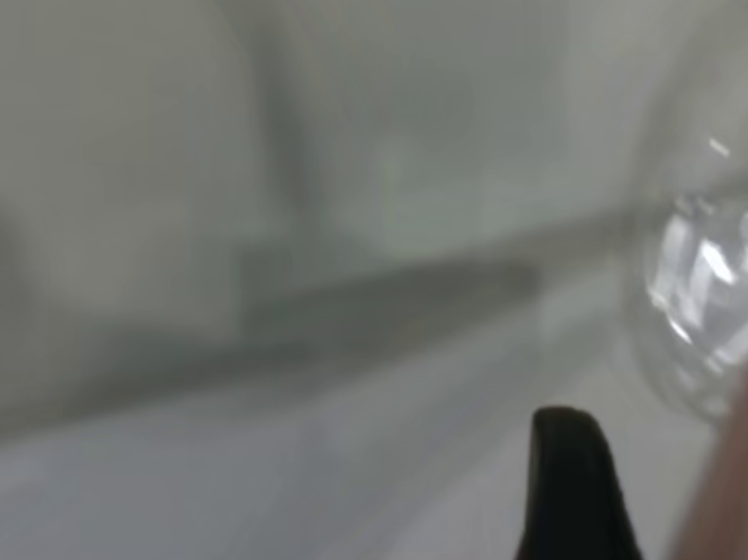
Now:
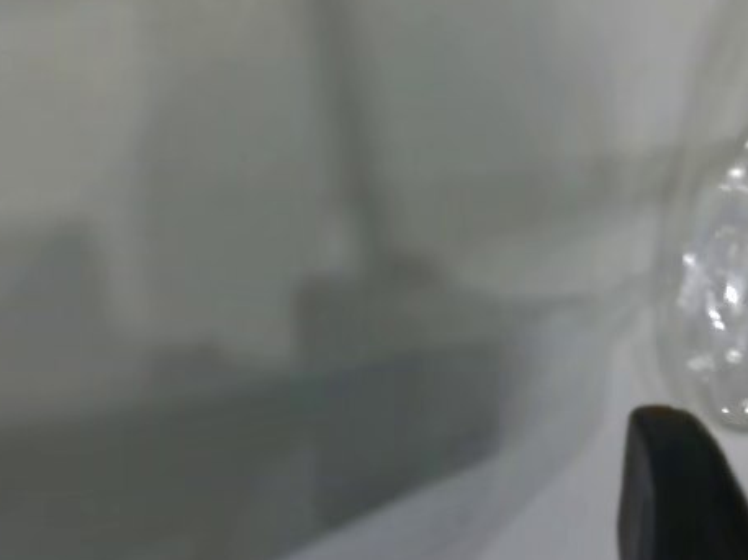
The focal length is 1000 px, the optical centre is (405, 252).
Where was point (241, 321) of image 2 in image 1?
[257, 380]
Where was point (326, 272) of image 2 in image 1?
[320, 338]
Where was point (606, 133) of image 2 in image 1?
[557, 196]
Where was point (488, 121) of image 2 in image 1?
[443, 208]
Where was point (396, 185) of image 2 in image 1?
[370, 268]
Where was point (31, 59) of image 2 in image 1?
[88, 236]
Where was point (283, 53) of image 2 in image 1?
[265, 194]
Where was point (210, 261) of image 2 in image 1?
[228, 342]
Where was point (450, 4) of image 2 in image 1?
[396, 132]
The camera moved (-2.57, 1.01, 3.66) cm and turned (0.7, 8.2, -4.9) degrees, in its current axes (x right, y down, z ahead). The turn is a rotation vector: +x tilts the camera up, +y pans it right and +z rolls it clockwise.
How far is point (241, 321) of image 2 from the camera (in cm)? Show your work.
In image 1: (257, 380)
Lens distortion: small
Corrected for the turn = (257, 380) rotated by (-0.7, -8.2, 4.9) degrees = (95, 377)
Shift in x = 95 − 241 = -146 px
Pixels from centre = 95 − 405 = -310 px
Depth = (focal length × move right − pixels from centre × move ahead) ÷ shift = (1000 × (-2.57) − (-310) × 3.66) ÷ (-146) = (-2570 − (-1134.6)) ÷ (-146) = -1435.4 ÷ (-146) = 9.8 cm
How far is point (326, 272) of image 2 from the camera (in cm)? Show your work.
In image 1: (320, 338)
Lens distortion: small
Corrected for the turn = (320, 338) rotated by (-0.7, -8.2, 4.9) degrees = (165, 338)
Shift in x = 165 − 326 = -161 px
Pixels from centre = 165 − 405 = -240 px
Depth = (focal length × move right − pixels from centre × move ahead) ÷ shift = (1000 × (-2.57) − (-240) × 3.66) ÷ (-161) = (-2570 − (-878.4)) ÷ (-161) = -1691.6 ÷ (-161) = 10.5 cm
